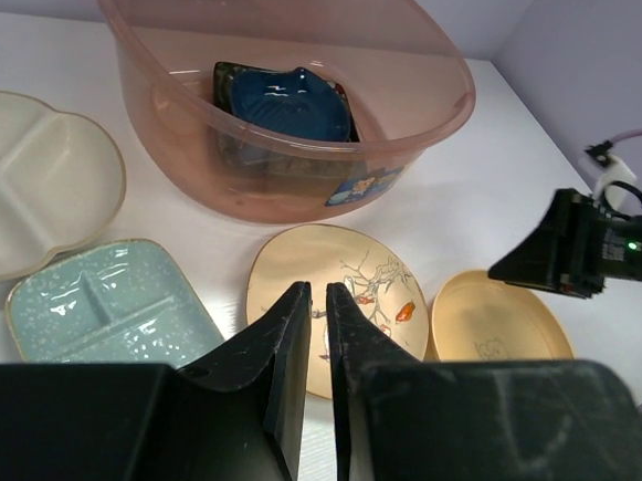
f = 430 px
<question>Can you tell how far pixel column 528, row 174 is from the camera (cm)? Round it. Digits only.</question>
<answer>74</answer>
<question>Pixel column 187, row 436 — depth (cm)? Round it. Digits only.</question>
<answer>4</answer>
<question>What's the z-distance of pixel column 634, row 119 from the camera (cm)? Round it. Digits only.</question>
<answer>73</answer>
<question>What is the depth value of pixel column 166, row 186 (cm)? Round it. Digits only.</question>
<answer>48</answer>
<question>closer one? pixel column 198, row 146 / pixel column 451, row 317</question>
<answer>pixel column 198, row 146</answer>
<question>Tell me the distance from the viewpoint to pixel column 188, row 177. [cm] Round it. Digits only.</question>
<answer>45</answer>
<question>Compute the norm of the vector from pixel column 451, row 317 to pixel column 634, row 119. [cm] Round it. Digits only.</question>
<answer>54</answer>
